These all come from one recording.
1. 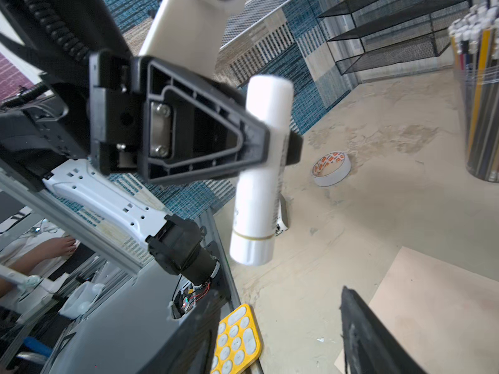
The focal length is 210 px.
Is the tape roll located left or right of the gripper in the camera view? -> right
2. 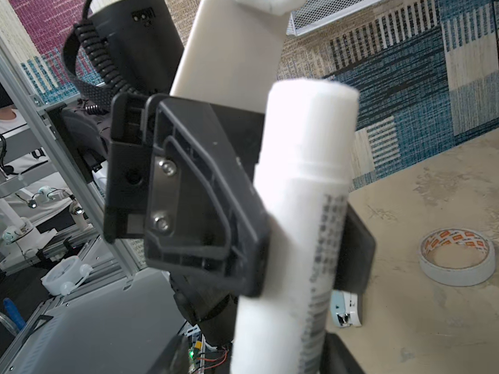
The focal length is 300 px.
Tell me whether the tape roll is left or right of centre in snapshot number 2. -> right
